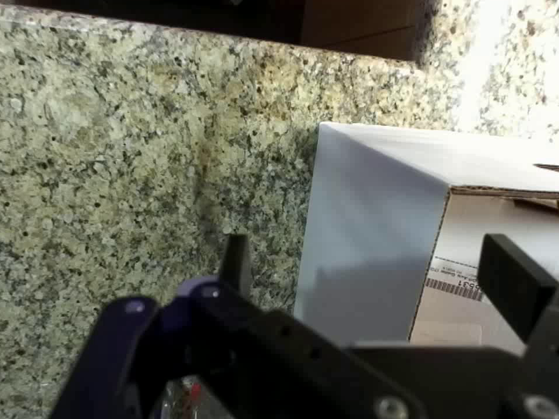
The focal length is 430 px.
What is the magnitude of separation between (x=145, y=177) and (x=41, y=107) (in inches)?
4.35

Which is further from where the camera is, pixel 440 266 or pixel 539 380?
pixel 440 266

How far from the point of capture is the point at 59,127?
0.410 meters

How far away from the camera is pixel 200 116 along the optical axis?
430mm

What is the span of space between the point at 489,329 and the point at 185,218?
30.7 centimetres

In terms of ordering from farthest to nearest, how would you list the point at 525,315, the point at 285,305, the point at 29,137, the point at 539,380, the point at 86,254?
1. the point at 285,305
2. the point at 86,254
3. the point at 29,137
4. the point at 525,315
5. the point at 539,380

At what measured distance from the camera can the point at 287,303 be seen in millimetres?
509

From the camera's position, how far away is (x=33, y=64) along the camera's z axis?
0.391m

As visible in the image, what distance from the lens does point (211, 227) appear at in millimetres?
464

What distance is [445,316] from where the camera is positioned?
0.341 m

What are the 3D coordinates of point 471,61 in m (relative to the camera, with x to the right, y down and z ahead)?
(0.219, -0.168, 0.483)

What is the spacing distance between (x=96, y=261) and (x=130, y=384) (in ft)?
1.318

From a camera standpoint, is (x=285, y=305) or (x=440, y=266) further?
(x=285, y=305)

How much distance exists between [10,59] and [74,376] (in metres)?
0.397

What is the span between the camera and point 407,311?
0.257 m

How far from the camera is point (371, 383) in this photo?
74 mm

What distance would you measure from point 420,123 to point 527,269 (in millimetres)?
387

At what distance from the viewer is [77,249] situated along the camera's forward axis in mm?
444

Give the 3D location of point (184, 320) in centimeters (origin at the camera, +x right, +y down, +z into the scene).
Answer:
(-2.5, 2.9, 11.2)

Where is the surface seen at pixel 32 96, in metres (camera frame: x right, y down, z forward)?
(-0.227, -0.104, 0.398)

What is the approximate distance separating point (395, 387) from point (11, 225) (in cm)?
45.3

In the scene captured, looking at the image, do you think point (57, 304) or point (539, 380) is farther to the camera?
point (57, 304)

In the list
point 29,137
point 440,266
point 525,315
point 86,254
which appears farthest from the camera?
point 86,254
